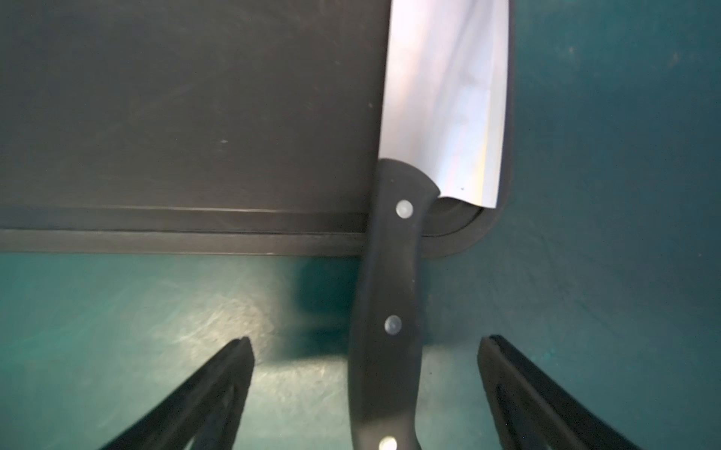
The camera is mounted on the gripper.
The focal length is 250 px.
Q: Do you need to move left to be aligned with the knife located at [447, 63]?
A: no
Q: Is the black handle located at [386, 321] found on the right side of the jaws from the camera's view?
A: yes
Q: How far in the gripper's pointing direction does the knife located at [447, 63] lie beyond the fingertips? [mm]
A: 91 mm
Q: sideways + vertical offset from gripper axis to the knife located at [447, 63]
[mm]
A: right: 45 mm and up: 96 mm
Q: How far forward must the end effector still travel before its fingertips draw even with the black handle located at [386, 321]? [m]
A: 0.016 m
